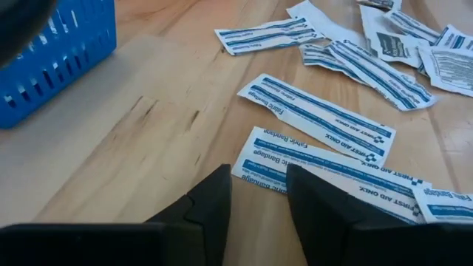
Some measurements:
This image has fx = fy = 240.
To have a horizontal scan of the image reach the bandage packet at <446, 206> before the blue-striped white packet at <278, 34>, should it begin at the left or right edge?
right
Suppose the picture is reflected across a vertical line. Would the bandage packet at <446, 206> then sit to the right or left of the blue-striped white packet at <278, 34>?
left
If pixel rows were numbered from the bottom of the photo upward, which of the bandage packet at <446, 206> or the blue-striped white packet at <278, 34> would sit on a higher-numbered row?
the blue-striped white packet
